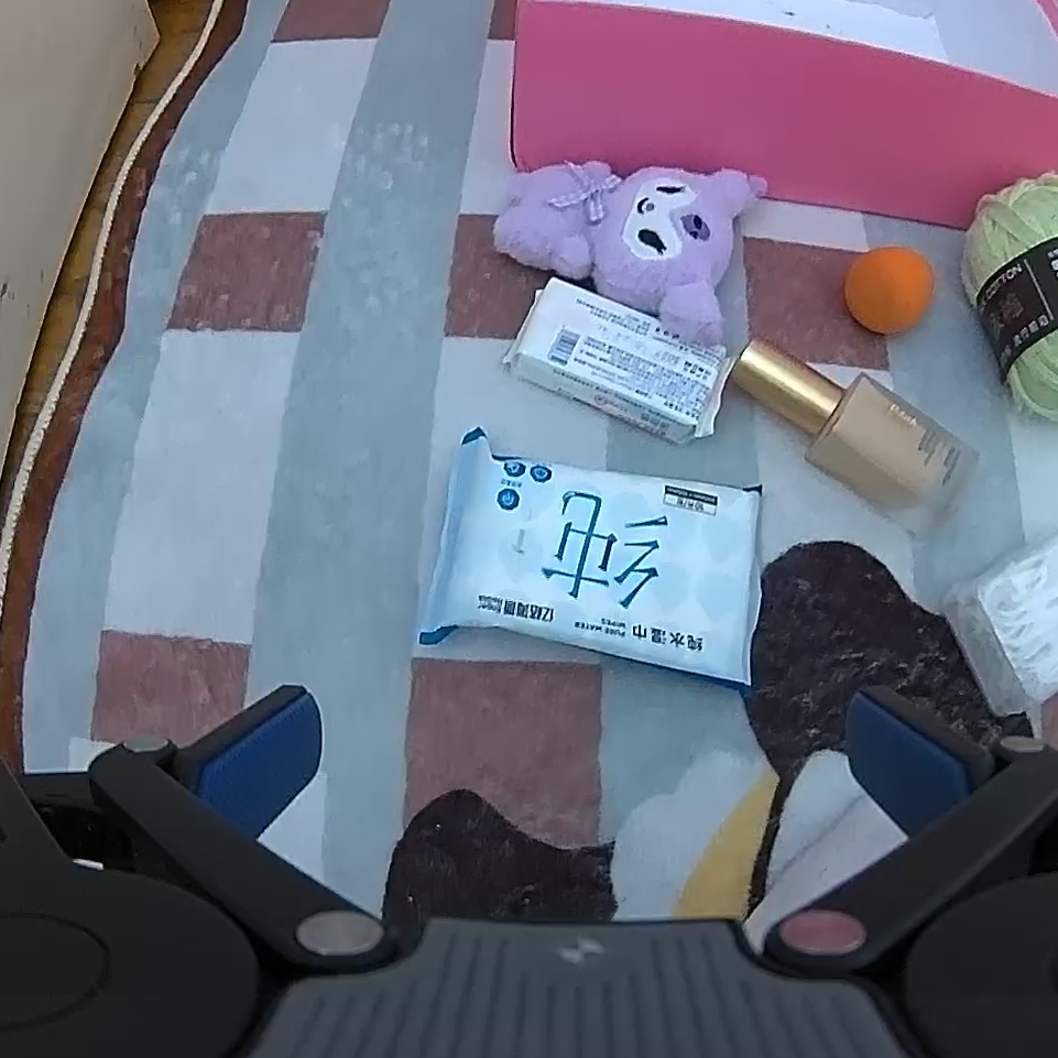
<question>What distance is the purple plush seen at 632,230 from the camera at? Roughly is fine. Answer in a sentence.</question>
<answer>The purple plush seen at 632,230 appears at a camera distance of 0.33 meters.</answer>
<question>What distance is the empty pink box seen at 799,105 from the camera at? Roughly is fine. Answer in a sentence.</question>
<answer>The empty pink box seen at 799,105 appears at a camera distance of 0.32 meters.</answer>
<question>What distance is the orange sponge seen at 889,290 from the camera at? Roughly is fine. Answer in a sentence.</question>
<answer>The orange sponge seen at 889,290 appears at a camera distance of 0.34 meters.</answer>
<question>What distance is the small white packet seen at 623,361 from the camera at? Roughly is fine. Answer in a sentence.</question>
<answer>The small white packet seen at 623,361 appears at a camera distance of 0.33 meters.</answer>
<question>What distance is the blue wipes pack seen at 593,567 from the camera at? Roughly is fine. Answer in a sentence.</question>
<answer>The blue wipes pack seen at 593,567 appears at a camera distance of 0.30 meters.</answer>
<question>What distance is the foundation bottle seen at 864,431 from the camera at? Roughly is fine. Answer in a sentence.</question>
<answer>The foundation bottle seen at 864,431 appears at a camera distance of 0.32 meters.</answer>
